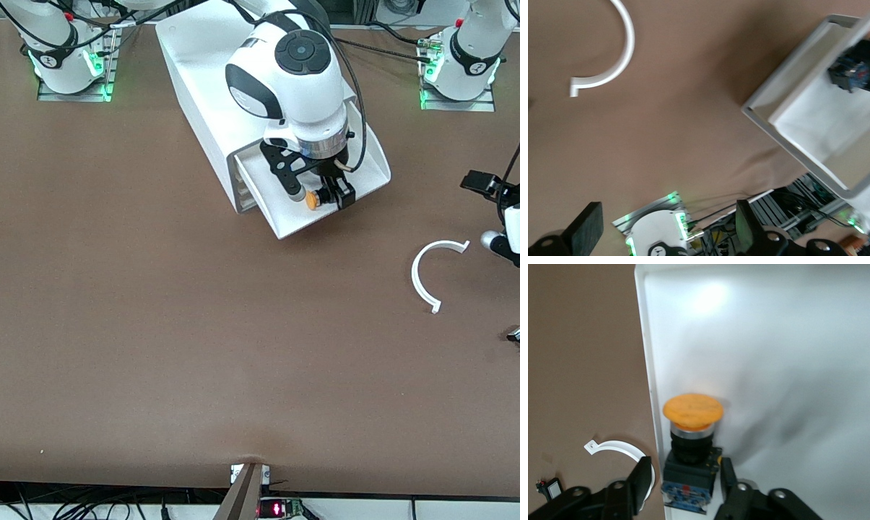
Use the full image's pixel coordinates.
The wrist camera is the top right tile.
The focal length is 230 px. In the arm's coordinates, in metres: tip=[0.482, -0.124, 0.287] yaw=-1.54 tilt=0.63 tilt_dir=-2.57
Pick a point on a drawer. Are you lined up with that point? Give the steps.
Drawer: at (811, 123)
Where the gripper would land, going straight down: (618, 67)
Error right in the picture: about 0.317 m
Error up in the picture: about -0.108 m
Picture right, in the arm's axes = (cos(yaw), sin(yaw)) = (cos(-1.54), sin(-1.54)) = (0.031, -1.000)
Picture up, in the arm's axes = (-sin(yaw), cos(yaw)) = (1.000, 0.031)
Move = error right * picture right + error up * picture up = 0.317 * (0.031, -1.000) + (-0.108) * (1.000, 0.031) = (-0.098, -0.320) m
New position = tip + move = (0.482, -0.124) + (-0.098, -0.320) = (0.384, -0.444) m
Length of the move = sqrt((-0.098)^2 + (-0.320)^2) = 0.335 m
Lined up (within 0.02 m)? 0.335 >= 0.02, so no
